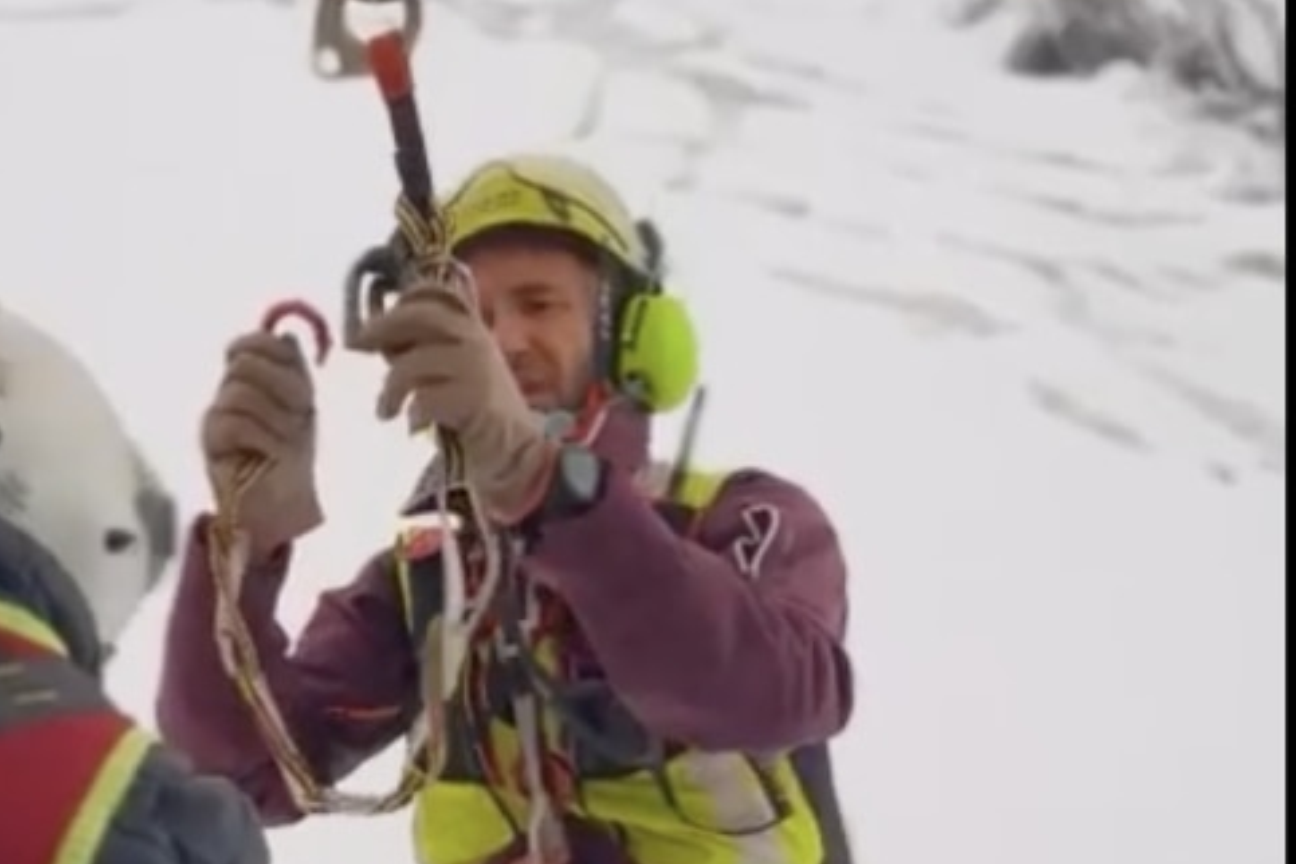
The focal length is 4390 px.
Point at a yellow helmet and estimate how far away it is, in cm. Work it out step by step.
Pixel: (613, 242)
Endpoints: (495, 156), (696, 382)
Size in the image = sqrt((696 - 495)^2 + (382 - 156)^2) = 302 px
Physical size: about 26.8 cm
Depth = focal length * physical size / size in the image = 4390 * 26.8 / 302 = 389.6 cm
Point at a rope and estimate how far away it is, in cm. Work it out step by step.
Pixel: (446, 497)
Endpoints: (347, 811), (395, 30)
Size in the image = sqrt((395 - 347)^2 + (811 - 30)^2) = 782 px
Physical size: about 64.3 cm
Depth = focal length * physical size / size in the image = 4390 * 64.3 / 782 = 361.0 cm
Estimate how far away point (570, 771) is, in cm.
379.6
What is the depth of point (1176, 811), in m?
5.71
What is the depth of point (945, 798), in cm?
575.9
